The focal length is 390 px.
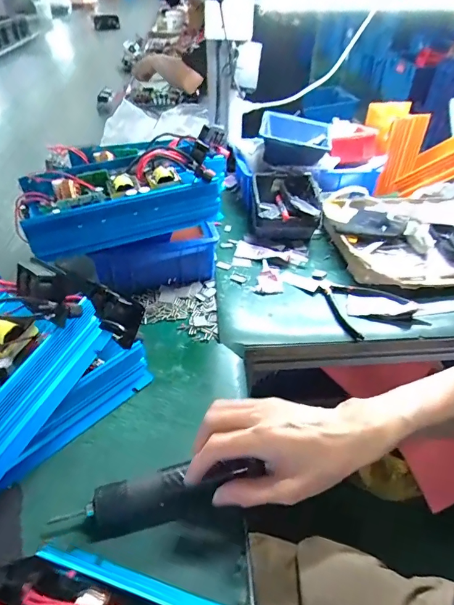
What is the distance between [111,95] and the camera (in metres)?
1.28

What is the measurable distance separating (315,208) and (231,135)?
0.31 meters

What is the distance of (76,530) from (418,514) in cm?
103.3

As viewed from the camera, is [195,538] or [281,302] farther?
[281,302]

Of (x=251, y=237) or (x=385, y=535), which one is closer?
(x=251, y=237)

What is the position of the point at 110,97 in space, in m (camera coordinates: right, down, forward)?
(-0.379, -0.670, 1.286)

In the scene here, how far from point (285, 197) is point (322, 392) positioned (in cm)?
38.3

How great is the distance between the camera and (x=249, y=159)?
0.82m

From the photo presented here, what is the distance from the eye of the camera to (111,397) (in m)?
0.47

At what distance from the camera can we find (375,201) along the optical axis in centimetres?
76.8

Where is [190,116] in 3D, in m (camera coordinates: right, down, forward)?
(-0.100, -0.506, 1.074)

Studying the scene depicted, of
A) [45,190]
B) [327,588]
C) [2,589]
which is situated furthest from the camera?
[45,190]

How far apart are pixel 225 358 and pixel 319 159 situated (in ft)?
1.50

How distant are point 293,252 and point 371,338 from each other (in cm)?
21.9

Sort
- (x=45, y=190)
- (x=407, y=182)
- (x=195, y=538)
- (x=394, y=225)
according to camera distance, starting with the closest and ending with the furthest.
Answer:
(x=195, y=538), (x=45, y=190), (x=394, y=225), (x=407, y=182)

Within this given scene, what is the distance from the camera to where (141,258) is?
1.973 feet

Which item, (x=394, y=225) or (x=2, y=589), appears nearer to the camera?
(x=2, y=589)

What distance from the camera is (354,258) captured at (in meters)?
0.63

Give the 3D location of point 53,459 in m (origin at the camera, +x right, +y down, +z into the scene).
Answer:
(-0.187, 0.169, 0.425)

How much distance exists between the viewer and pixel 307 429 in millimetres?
320

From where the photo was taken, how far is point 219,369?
0.52m

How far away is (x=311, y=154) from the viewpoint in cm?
74.9

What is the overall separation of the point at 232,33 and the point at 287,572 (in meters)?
0.86
